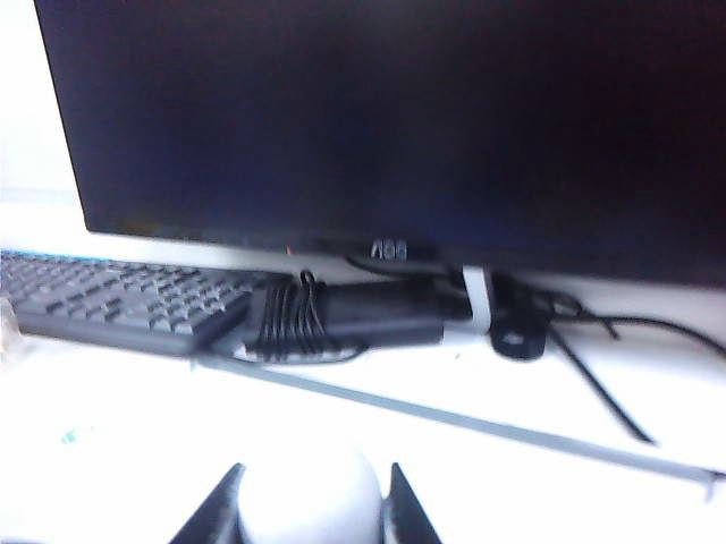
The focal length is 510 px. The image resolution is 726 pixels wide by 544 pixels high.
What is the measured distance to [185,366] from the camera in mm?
373

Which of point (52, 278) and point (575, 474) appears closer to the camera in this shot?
point (575, 474)

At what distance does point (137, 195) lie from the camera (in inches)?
15.40

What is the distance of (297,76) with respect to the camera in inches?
11.91

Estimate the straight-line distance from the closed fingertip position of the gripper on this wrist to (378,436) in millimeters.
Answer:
202

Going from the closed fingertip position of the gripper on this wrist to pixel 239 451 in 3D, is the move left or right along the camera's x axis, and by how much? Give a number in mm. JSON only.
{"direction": "left", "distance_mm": 63}

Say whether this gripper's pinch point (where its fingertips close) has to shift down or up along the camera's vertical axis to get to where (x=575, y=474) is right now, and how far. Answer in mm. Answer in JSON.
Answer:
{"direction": "down", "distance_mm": 63}

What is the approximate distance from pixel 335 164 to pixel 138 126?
0.156m

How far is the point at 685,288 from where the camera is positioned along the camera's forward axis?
0.851ft

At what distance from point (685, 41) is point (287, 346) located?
0.944 ft

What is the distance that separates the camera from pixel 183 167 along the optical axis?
0.363 m

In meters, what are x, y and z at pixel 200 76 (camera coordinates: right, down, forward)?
(-0.108, -0.124, 0.331)

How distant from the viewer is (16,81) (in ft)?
1.761

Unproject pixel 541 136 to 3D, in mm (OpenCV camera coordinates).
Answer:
(86, -67, 260)

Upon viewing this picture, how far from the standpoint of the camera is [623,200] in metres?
0.255

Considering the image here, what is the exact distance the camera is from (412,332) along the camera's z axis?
0.377m

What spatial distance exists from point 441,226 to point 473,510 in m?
0.149

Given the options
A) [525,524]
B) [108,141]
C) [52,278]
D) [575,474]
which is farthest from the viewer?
[52,278]

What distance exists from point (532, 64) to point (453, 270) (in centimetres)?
17.7

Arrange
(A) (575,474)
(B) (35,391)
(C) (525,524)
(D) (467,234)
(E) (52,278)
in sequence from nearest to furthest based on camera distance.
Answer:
(C) (525,524) → (A) (575,474) → (D) (467,234) → (B) (35,391) → (E) (52,278)

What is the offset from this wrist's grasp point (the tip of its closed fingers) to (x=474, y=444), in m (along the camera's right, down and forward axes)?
(0.065, 0.057, 0.183)

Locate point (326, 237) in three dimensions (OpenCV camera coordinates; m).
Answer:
(-0.028, -0.022, 0.337)

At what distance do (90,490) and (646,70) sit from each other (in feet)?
1.098

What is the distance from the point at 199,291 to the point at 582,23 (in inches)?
13.28

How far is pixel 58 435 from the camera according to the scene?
0.306 metres

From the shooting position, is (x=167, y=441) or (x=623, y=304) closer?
(x=167, y=441)
